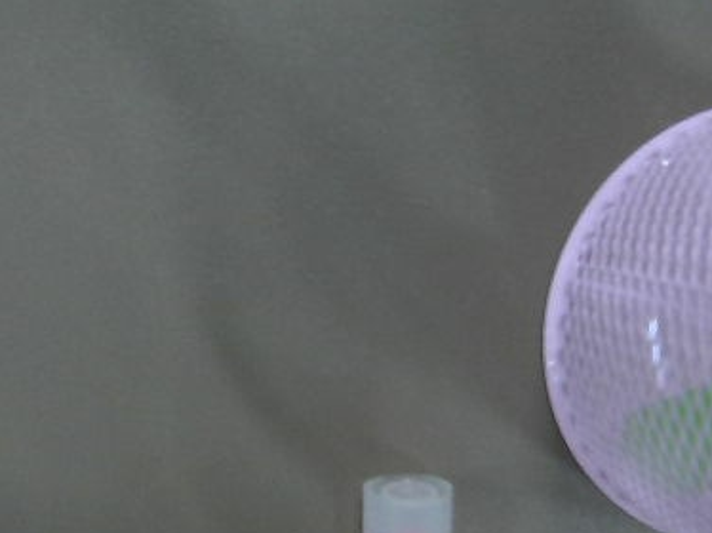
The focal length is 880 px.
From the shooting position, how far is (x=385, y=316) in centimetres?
15.6

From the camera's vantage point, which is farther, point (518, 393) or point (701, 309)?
point (518, 393)

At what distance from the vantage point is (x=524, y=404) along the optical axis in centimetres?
16.1

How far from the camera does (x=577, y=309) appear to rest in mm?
151

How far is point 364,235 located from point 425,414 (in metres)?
0.034

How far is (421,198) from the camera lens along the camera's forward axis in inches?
6.10

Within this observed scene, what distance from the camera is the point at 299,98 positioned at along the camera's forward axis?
150mm

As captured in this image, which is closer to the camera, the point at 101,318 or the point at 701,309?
the point at 701,309

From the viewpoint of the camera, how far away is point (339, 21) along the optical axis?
150mm

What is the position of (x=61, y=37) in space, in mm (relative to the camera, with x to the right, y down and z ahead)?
(-47, -37, 143)

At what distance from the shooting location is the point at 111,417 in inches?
5.90

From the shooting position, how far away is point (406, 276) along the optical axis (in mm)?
156

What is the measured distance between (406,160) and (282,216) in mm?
23

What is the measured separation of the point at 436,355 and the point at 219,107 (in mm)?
57

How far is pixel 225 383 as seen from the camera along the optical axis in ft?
0.500

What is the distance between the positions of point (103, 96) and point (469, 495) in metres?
0.095

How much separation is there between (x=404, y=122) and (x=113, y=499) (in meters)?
0.083

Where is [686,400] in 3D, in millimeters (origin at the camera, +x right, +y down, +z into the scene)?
(44, 18, 119)

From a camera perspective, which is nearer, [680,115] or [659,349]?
[659,349]

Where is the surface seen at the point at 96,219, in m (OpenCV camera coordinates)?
(-0.043, -0.008, 0.147)

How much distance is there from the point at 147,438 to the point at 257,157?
52mm
